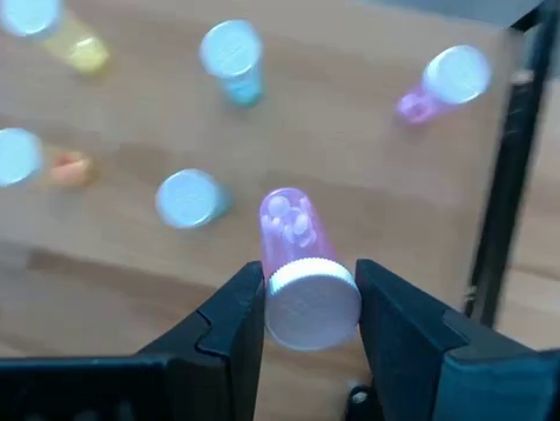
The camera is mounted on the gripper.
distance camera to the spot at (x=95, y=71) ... 9.5 inches
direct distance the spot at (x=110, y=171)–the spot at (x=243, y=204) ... 3.5 inches
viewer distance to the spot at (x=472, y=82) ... 7.0 inches
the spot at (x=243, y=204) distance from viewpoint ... 9.5 inches
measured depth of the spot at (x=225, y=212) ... 9.4 inches
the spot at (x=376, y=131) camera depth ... 9.5 inches
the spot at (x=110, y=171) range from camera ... 9.5 inches
